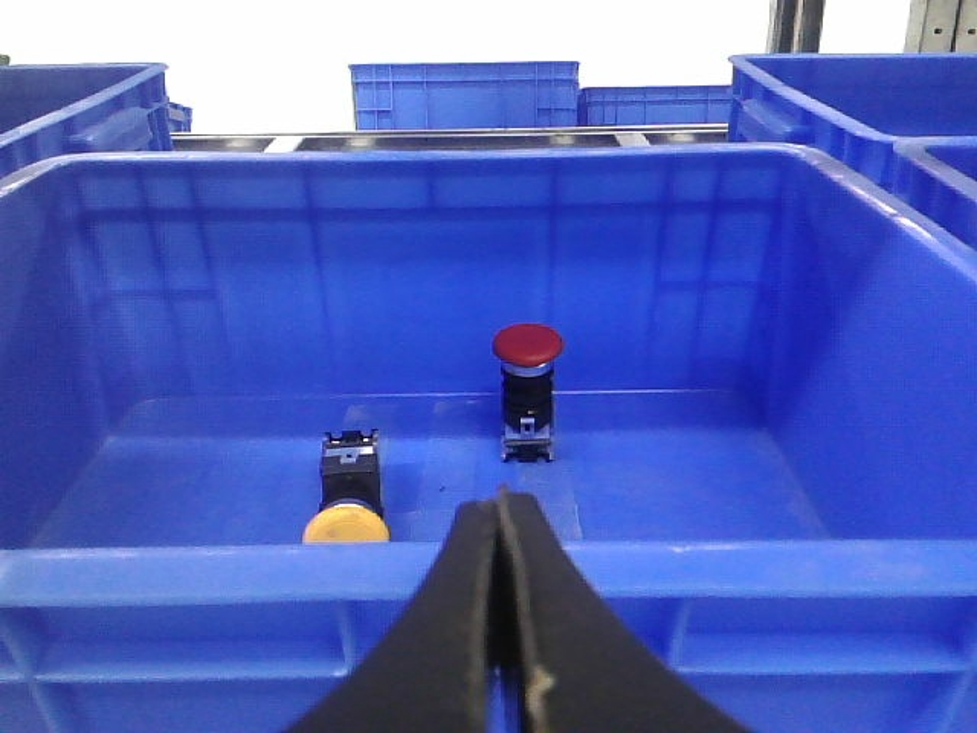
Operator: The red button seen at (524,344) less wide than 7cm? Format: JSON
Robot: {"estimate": true}
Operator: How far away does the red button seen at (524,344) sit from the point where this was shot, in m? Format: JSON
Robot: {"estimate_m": 0.386}
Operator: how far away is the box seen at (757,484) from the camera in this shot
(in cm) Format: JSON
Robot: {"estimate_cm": 39.4}
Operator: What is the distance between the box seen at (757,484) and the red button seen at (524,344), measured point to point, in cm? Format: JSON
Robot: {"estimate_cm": 14.3}
